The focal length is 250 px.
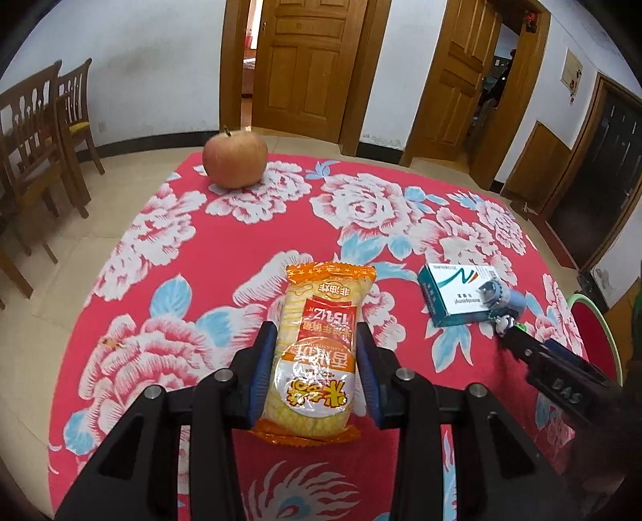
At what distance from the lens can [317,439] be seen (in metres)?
0.084

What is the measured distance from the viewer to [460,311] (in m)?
0.157

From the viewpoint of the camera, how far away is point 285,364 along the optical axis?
0.313 ft

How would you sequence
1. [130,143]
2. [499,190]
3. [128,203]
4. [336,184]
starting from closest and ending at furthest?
[336,184] → [128,203] → [130,143] → [499,190]

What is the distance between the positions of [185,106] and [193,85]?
171 mm

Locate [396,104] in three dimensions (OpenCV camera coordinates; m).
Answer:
(0.525, -1.082, 1.344)

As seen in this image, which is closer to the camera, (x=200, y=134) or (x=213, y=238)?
(x=213, y=238)

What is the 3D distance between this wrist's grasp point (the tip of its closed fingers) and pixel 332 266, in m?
0.035

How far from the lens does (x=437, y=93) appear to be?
146.2 cm

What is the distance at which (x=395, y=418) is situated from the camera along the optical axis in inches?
2.41

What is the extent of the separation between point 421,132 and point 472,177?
0.859 metres

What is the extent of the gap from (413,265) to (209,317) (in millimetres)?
172

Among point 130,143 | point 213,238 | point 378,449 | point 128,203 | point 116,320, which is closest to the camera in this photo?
point 378,449

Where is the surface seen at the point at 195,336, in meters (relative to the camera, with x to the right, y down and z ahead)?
(-0.078, 0.045, 0.138)

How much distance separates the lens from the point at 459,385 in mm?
138

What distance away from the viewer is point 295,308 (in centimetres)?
11.6

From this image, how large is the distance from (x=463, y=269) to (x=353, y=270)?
0.120 meters

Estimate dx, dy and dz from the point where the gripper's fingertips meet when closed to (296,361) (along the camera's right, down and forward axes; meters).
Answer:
(-0.009, 0.005, -0.034)

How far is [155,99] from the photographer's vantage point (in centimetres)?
114.8

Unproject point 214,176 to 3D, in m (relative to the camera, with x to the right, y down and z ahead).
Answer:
(-0.106, -0.091, 0.223)

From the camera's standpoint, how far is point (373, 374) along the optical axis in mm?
78

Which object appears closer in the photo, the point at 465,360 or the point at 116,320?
the point at 116,320

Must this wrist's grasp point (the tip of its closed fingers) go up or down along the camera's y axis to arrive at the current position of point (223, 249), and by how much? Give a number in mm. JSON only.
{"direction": "up", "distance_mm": 47}

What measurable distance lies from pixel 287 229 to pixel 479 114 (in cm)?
351.8

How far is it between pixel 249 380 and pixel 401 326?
0.412ft

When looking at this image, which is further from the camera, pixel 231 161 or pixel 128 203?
pixel 128 203

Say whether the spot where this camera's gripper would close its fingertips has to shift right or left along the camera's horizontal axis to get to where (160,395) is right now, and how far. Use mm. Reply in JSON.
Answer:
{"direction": "left", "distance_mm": 51}
